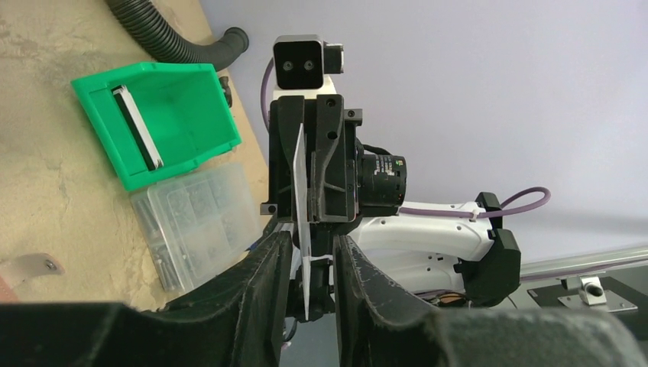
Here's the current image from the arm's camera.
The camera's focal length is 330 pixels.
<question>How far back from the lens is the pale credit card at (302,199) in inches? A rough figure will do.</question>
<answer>8 in</answer>
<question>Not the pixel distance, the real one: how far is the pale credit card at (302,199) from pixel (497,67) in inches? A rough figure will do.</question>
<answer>24 in</answer>
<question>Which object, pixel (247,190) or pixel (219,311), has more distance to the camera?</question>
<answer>pixel (247,190)</answer>
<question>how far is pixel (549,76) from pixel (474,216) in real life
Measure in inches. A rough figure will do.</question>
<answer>17 in</answer>
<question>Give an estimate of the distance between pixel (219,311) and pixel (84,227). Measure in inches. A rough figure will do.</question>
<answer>14 in</answer>
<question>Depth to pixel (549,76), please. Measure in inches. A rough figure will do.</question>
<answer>25 in</answer>
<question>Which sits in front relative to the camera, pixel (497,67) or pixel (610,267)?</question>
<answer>pixel (497,67)</answer>
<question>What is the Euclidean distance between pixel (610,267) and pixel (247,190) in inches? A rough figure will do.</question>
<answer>33 in</answer>
